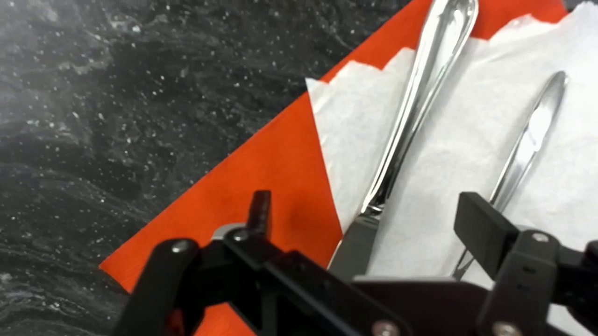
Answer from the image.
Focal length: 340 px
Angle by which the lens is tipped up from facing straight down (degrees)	9
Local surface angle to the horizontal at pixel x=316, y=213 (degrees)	1
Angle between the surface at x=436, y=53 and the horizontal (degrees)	10
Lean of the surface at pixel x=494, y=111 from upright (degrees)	89
